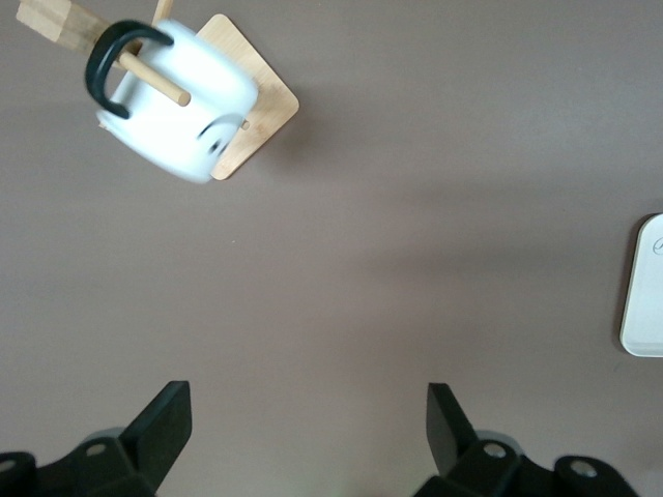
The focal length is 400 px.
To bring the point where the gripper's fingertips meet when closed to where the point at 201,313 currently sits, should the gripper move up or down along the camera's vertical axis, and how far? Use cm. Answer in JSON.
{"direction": "down", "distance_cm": 3.2}

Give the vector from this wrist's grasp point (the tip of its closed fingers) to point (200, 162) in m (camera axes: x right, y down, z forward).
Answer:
(-0.090, -0.130, 0.134)

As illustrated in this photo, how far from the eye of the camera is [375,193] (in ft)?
1.898

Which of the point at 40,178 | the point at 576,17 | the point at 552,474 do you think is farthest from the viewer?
the point at 40,178

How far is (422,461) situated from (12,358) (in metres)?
0.698

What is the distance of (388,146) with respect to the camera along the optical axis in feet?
1.850

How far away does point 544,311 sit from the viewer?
0.608 meters

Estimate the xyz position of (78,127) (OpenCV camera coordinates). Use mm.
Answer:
(-368, -180, 571)

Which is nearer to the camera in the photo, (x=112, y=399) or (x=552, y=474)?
(x=552, y=474)

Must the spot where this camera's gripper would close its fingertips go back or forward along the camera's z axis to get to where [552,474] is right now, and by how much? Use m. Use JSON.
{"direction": "back", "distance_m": 0.064}

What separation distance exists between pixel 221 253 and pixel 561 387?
0.576m

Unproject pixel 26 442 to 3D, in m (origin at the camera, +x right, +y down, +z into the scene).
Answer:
(-0.530, 0.327, 0.686)

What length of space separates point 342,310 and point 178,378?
11.52 inches

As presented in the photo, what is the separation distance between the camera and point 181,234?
600 millimetres

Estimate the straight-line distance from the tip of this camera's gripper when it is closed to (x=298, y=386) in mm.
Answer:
510

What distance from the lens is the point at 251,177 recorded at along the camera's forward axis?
579mm

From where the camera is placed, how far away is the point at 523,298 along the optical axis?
605 millimetres

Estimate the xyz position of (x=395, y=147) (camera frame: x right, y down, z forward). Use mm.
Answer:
(85, -148, 564)

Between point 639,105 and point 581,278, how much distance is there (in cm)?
24.9

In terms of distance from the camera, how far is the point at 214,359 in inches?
25.30

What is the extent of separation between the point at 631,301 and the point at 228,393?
63.9 centimetres

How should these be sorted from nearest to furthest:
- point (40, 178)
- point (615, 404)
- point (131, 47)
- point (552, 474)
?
1. point (552, 474)
2. point (131, 47)
3. point (40, 178)
4. point (615, 404)

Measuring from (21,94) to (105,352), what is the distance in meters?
0.401

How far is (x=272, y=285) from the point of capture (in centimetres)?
61.2

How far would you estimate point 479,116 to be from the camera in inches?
21.72

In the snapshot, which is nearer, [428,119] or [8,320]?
[428,119]

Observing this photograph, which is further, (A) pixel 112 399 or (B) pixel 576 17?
(A) pixel 112 399
